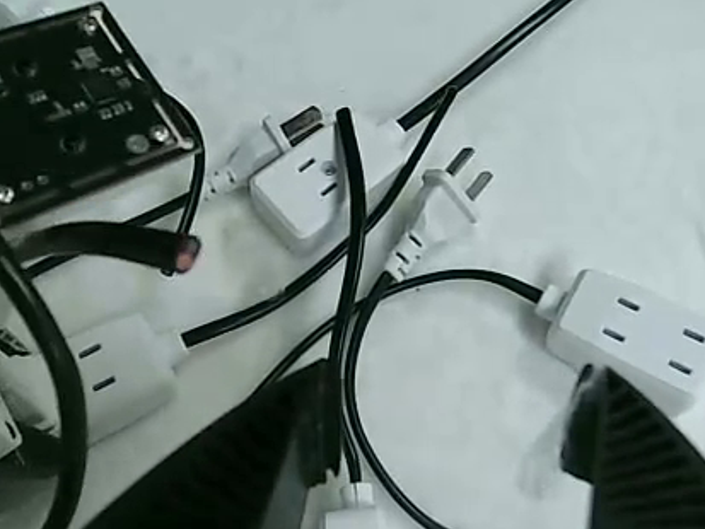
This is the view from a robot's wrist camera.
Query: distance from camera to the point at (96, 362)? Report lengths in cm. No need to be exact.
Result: approximately 24cm
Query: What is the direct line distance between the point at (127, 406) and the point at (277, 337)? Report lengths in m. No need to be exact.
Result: approximately 0.05m
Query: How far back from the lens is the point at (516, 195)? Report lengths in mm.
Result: approximately 271mm
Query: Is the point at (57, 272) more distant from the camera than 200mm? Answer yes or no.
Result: yes
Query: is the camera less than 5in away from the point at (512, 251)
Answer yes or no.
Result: no
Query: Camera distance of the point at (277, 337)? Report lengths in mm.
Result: approximately 256mm
